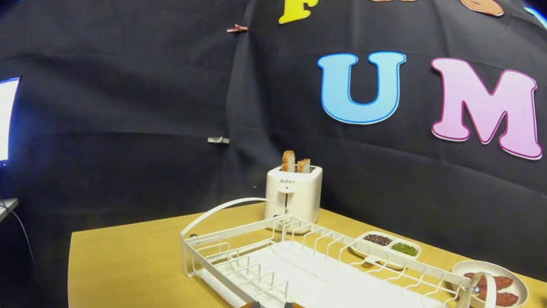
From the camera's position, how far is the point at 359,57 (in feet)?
2.560

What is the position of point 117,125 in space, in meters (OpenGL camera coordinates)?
(-0.564, 0.153, -0.776)

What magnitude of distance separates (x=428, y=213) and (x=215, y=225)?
619 millimetres

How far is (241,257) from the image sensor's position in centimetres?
41.9

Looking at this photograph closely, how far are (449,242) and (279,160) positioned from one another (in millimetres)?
725

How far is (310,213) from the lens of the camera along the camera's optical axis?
0.566 metres

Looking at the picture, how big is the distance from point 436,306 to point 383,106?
0.653m

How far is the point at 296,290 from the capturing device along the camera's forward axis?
12.55 inches

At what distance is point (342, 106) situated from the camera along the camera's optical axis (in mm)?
822

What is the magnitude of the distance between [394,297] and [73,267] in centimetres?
58.2

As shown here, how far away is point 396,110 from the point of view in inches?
27.31

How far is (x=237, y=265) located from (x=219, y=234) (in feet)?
0.254

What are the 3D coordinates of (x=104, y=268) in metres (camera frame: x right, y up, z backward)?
(-0.315, -0.217, -0.323)

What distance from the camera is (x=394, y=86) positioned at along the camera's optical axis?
0.699 meters

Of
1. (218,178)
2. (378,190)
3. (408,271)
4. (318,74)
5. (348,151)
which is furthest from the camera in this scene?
(218,178)

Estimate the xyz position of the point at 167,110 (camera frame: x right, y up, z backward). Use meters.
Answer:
(-0.415, 0.217, -0.909)

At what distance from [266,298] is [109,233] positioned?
468mm

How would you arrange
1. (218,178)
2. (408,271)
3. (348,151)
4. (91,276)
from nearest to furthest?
(91,276) → (408,271) → (348,151) → (218,178)

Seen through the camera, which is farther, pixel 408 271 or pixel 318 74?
pixel 318 74

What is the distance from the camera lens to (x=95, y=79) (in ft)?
2.276

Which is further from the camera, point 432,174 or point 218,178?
point 218,178

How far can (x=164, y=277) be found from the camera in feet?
1.090

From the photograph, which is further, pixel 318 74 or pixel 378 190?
pixel 318 74
